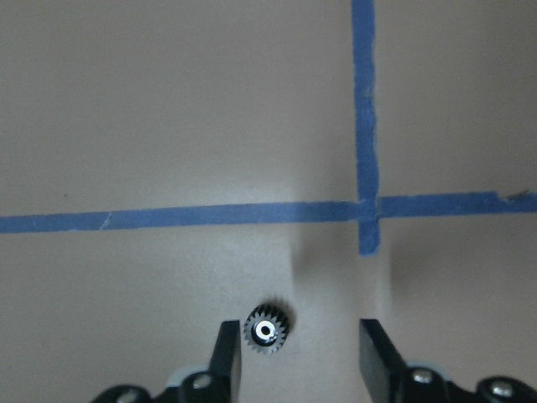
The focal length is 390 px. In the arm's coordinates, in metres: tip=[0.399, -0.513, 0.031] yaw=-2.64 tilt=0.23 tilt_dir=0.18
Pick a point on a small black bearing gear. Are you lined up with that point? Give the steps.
Small black bearing gear: at (267, 322)
Spot straight below the gripper: (309, 313)
Offset right in the picture ≈ -0.020 m
Offset up in the picture ≈ -0.004 m
Picture right, in the arm's axes = (cos(yaw), sin(yaw)) = (cos(-2.64), sin(-2.64)) = (-0.877, -0.481)
Picture up, in the arm's axes = (-sin(yaw), cos(yaw)) = (0.481, -0.877)
Move = offset right × picture right + offset up × picture up = -0.020 × (-0.877, -0.481) + (-0.004) × (0.481, -0.877) = (0.016, 0.013) m
New position = tip + move = (0.399, -0.513) + (0.016, 0.013) = (0.415, -0.500) m
Distance to move = √(0.016² + 0.013²) = 0.021 m
Lined up (within 0.02 m)? 0.021 ≥ 0.02, so no
